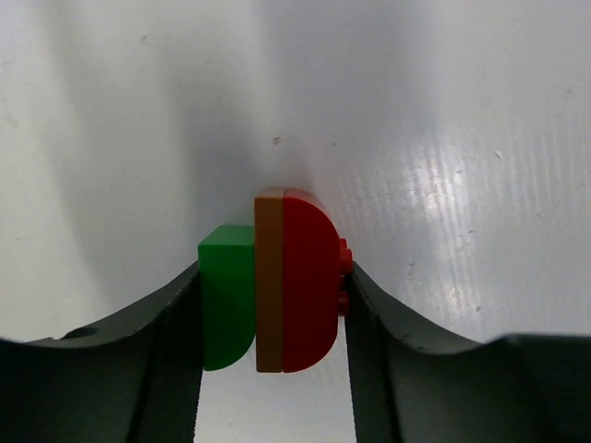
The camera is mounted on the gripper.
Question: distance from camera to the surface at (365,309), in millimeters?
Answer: 98 mm

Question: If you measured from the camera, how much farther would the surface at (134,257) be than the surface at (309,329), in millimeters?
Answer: 33 mm

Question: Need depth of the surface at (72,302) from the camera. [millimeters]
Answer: 162 mm

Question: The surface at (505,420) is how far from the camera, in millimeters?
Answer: 40 mm

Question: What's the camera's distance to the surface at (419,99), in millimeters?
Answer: 138 mm

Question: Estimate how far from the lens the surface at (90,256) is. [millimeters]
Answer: 157 mm

